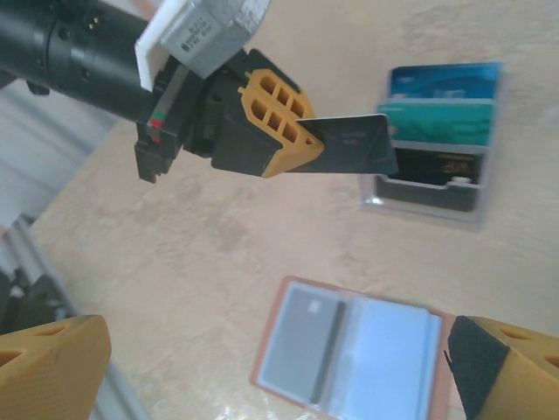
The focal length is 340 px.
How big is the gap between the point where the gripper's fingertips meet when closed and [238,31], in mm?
108

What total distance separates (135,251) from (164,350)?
0.505 feet

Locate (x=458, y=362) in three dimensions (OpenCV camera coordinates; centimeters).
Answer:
(4.8, 4.1, 9.0)

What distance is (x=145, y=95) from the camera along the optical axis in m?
0.18

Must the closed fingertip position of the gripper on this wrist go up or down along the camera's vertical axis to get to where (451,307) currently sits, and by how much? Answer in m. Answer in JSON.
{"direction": "down", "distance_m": 0.046}

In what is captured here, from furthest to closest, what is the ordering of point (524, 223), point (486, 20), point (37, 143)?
1. point (37, 143)
2. point (486, 20)
3. point (524, 223)

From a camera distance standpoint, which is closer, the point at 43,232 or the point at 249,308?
the point at 249,308

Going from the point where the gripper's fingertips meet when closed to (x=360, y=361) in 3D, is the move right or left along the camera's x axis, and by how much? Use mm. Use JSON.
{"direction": "right", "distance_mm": 66}

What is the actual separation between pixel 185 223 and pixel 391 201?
26.3 cm

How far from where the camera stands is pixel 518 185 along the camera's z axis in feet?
0.97

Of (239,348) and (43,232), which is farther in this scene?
(43,232)

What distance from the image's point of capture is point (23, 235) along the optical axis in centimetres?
63.0

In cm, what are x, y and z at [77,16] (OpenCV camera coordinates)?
(-10.2, -9.8, 17.4)

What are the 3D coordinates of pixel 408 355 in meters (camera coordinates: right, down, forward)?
(0.100, 0.113, 0.262)

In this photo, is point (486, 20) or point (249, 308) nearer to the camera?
point (249, 308)

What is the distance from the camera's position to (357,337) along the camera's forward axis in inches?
11.27

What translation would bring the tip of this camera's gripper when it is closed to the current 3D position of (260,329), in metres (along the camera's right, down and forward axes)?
(-0.017, 0.085, 0.244)

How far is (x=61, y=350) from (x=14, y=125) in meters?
0.71

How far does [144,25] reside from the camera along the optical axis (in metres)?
0.18

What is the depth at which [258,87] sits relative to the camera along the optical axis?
191 mm

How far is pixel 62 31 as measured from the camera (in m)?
0.17

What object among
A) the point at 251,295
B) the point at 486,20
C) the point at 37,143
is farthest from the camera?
the point at 37,143

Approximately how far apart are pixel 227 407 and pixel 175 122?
27.2 centimetres

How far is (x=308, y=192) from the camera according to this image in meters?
0.39

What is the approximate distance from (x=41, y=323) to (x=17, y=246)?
27.2cm

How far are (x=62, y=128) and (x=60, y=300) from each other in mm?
361

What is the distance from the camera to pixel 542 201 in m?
0.28
